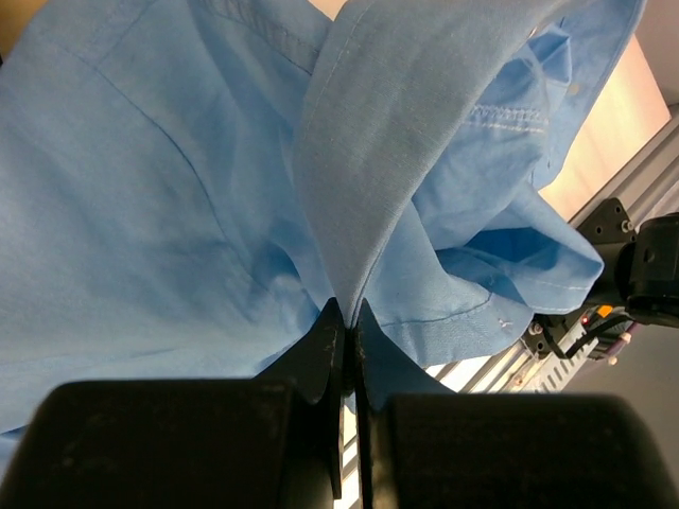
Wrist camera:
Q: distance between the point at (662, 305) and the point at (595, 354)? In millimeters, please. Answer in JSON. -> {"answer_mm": 149}
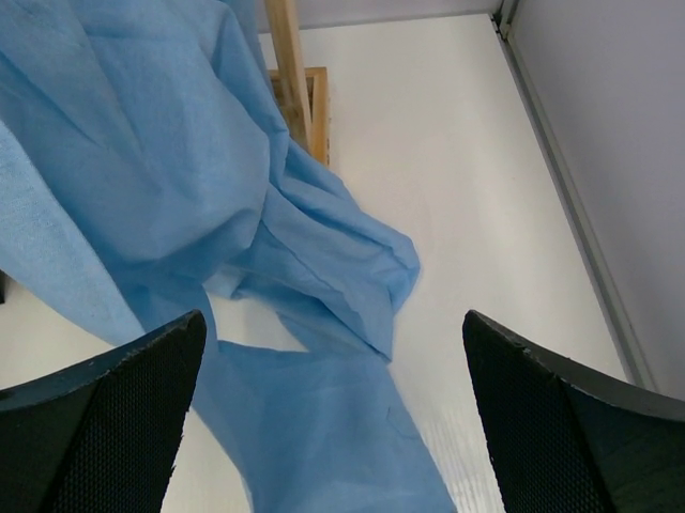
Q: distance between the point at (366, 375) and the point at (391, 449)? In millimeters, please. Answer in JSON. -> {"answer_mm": 71}
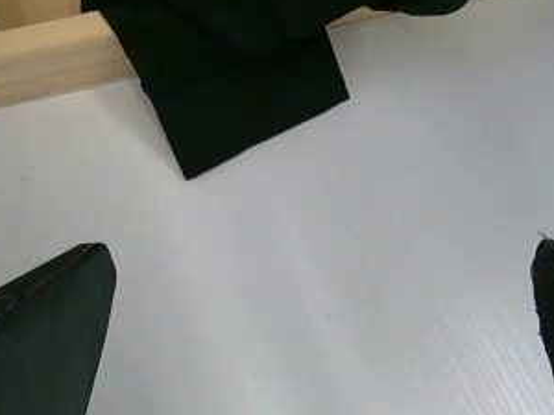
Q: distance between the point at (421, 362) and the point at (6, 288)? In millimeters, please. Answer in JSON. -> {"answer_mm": 306}
